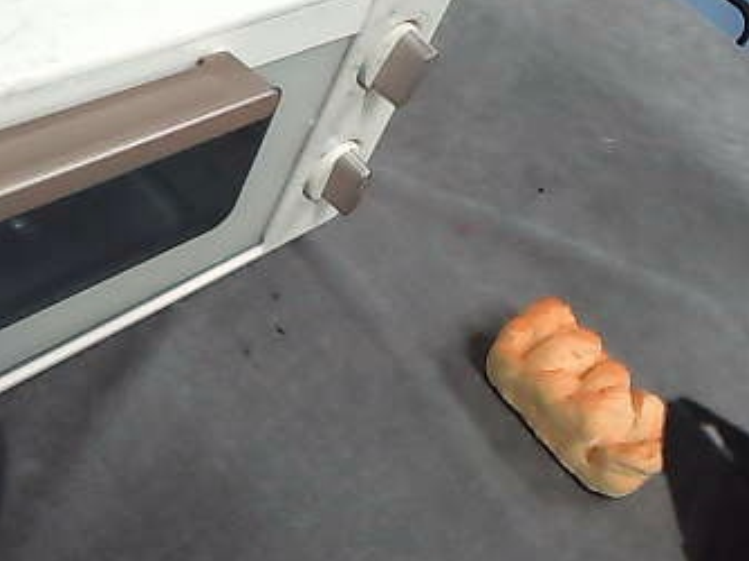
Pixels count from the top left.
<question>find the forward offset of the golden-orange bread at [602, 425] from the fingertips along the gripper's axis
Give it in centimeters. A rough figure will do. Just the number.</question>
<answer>32</answer>
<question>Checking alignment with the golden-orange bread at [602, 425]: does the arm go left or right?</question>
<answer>right</answer>
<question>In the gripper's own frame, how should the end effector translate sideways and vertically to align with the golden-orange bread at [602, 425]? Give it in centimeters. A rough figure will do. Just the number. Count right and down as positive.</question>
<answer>[13, 21]</answer>
